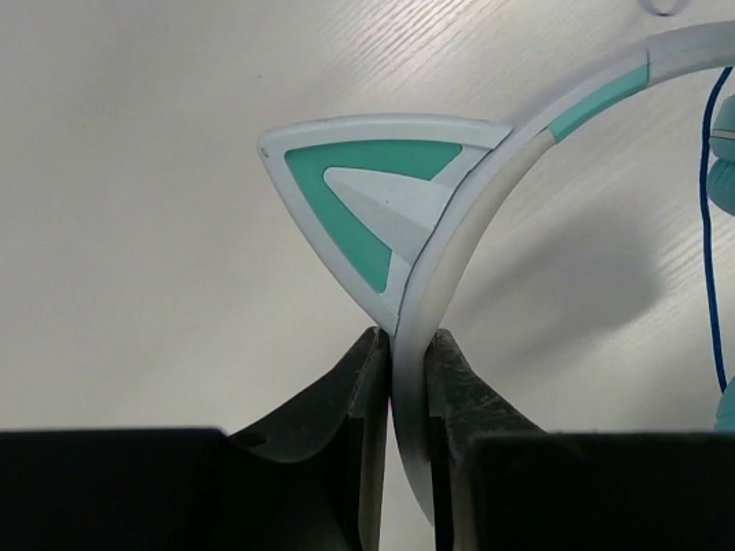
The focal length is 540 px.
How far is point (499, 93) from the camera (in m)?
0.282
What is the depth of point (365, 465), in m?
0.091
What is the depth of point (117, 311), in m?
0.312
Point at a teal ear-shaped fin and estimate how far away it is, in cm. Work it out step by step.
Pixel: (365, 182)
Edge pixels: (277, 129), (437, 222)
Apparent size = √((437 - 277)² + (222 - 129)²) = 185 px
True size ≈ 3.8 cm
Distance = focal length × true size / apparent size = 540 × 3.8 / 185 = 11.1 cm
